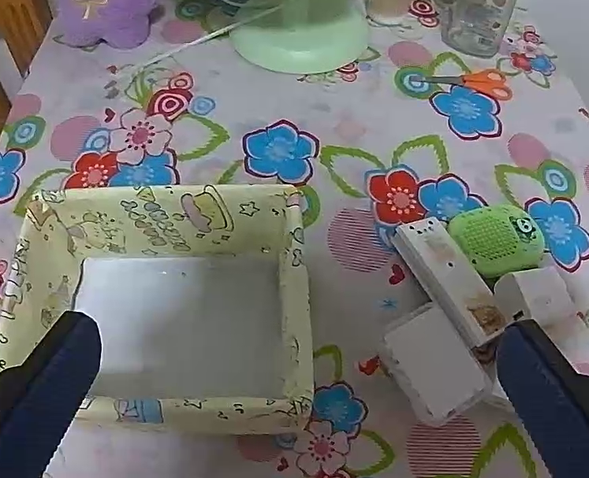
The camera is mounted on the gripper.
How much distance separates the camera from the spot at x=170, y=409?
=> 25.2 cm
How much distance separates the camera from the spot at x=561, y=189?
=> 45.4 cm
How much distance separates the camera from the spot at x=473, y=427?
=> 34.0 cm
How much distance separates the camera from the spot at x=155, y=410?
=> 25.1 cm
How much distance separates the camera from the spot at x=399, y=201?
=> 44.5 cm
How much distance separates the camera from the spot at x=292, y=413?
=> 26.2 cm
